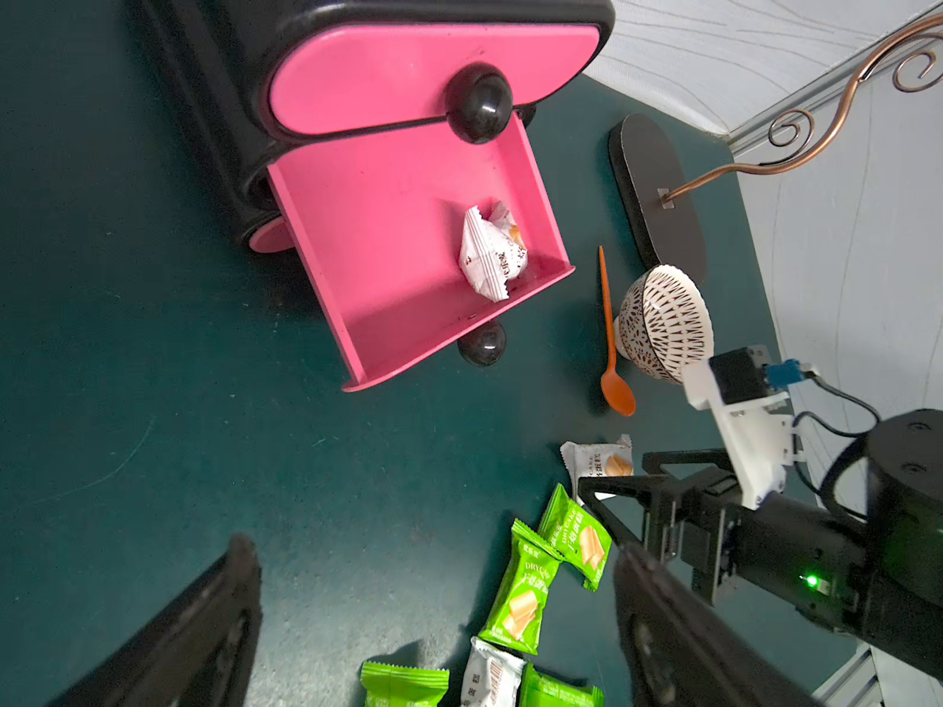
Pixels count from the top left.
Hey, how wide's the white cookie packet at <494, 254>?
43 mm.
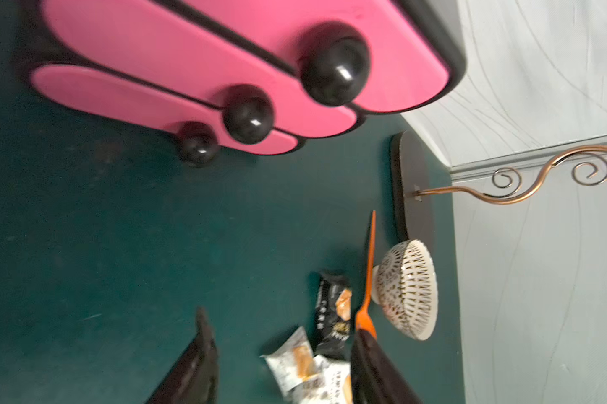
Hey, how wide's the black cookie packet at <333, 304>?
39 mm.
